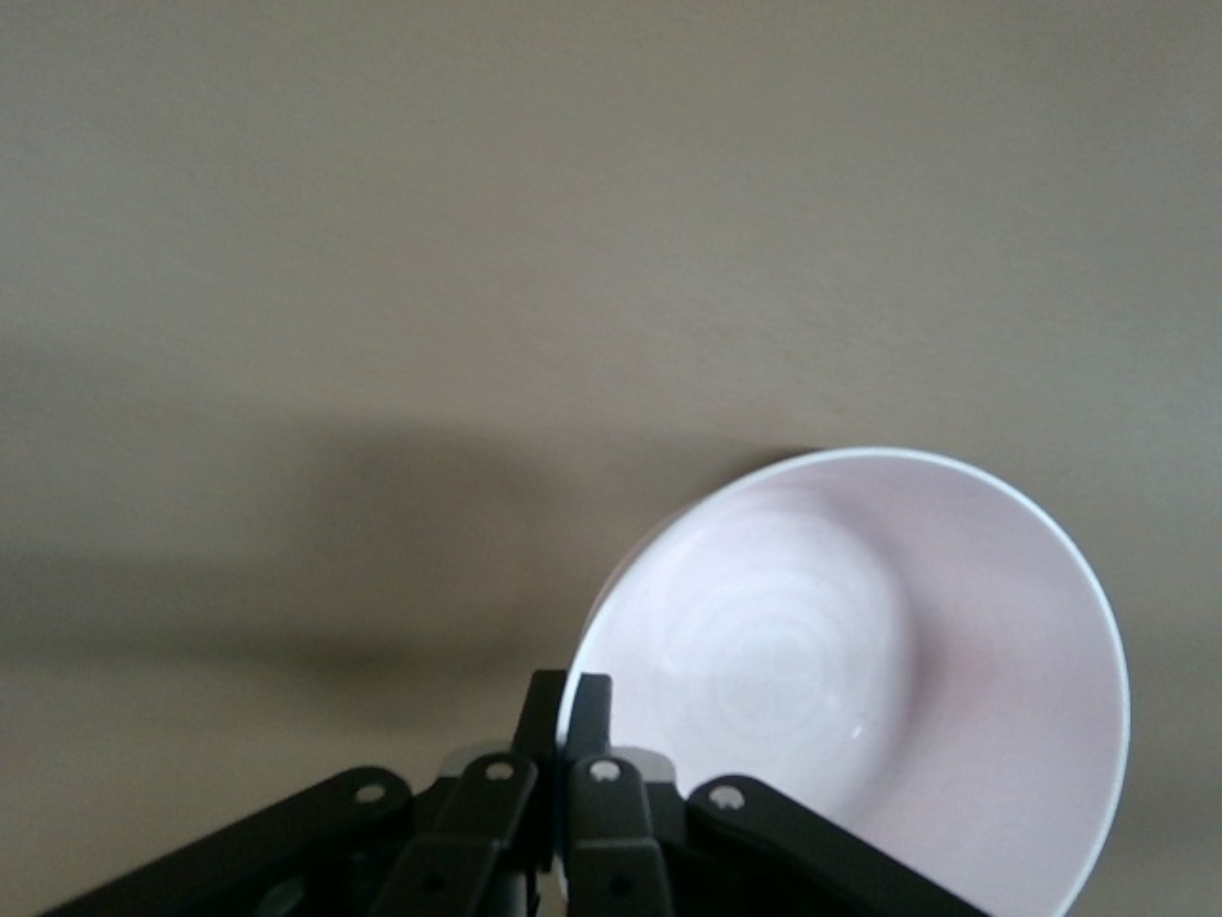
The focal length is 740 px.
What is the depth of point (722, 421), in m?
0.314
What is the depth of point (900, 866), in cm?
9.6
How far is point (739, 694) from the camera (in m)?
0.184
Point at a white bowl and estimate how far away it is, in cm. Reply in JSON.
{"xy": [867, 631], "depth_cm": 18.6}
